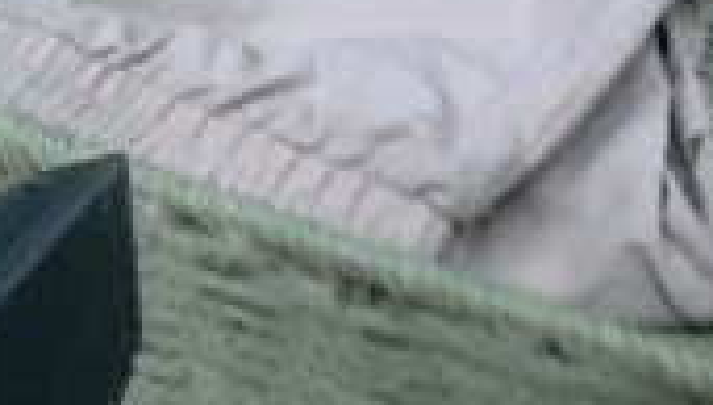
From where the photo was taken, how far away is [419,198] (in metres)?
0.24

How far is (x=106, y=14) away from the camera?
294 mm

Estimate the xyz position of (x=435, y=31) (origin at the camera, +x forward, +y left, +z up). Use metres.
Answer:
(0.324, -0.029, 0.062)

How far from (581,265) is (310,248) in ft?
0.42

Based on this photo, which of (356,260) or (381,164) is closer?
(356,260)

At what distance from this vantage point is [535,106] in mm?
250

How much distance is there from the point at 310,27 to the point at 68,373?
0.26m

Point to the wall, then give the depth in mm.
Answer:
[448, 394], 142 mm

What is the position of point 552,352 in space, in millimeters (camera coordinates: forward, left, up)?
(124, -27, -21)

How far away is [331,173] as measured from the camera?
0.827ft

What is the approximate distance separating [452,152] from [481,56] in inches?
2.61

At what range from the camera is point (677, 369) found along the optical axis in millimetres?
116

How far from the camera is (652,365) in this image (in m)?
0.12

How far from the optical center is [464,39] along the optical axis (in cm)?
31.8

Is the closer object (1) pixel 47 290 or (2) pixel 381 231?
(1) pixel 47 290

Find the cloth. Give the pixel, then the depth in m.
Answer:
(343, 64), 0.280 m

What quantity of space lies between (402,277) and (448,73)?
165 millimetres

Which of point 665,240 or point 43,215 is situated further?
point 665,240

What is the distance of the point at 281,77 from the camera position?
0.28 meters
